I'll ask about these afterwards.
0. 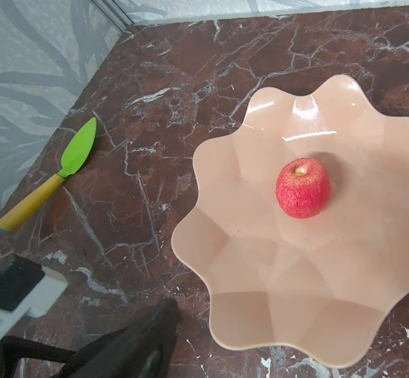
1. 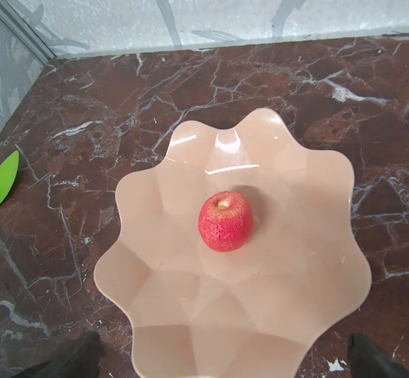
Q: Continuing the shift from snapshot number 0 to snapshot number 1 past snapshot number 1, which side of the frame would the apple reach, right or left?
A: left
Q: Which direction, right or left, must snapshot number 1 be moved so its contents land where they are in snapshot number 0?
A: right
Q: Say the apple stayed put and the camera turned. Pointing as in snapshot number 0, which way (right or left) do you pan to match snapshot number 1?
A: right
